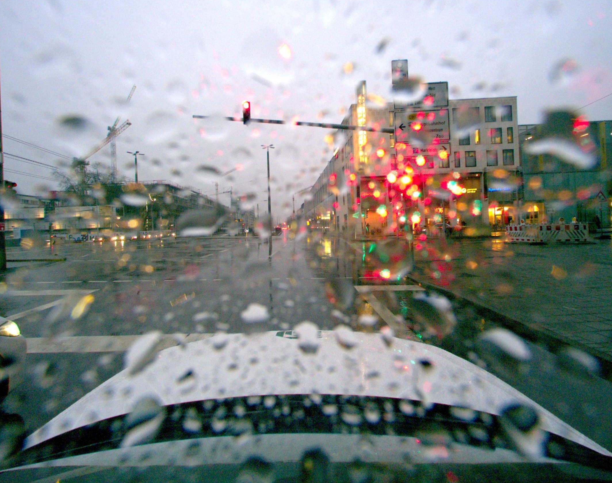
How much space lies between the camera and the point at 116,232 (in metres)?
64.8

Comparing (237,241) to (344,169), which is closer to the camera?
(237,241)

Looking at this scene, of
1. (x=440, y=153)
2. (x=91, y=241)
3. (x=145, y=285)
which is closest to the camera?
(x=145, y=285)

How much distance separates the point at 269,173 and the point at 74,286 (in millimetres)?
39950

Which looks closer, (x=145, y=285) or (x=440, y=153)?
(x=145, y=285)

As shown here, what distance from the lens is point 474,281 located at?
7.03m

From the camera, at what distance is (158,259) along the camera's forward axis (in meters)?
12.9

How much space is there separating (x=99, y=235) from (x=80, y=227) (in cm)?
626

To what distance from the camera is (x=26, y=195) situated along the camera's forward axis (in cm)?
1021

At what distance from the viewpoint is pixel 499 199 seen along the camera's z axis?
4856 cm

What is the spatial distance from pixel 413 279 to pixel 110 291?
7631mm

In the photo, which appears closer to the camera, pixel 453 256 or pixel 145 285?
pixel 145 285

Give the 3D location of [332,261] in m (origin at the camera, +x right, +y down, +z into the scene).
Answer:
(5.24, 3.92, 56.80)

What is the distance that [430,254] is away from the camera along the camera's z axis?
12.9 m

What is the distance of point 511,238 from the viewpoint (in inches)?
689

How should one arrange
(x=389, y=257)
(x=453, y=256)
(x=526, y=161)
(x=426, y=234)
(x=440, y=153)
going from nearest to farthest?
(x=440, y=153) → (x=453, y=256) → (x=389, y=257) → (x=426, y=234) → (x=526, y=161)

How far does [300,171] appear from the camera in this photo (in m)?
55.6

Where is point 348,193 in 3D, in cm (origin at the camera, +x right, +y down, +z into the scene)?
(759, -846, 4964)

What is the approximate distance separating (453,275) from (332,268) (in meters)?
48.9

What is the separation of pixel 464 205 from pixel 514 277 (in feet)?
155

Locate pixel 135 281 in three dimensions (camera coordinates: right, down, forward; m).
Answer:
(-4.74, 1.10, 7.63)

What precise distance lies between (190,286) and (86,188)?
280 ft

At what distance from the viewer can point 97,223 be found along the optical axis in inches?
2534
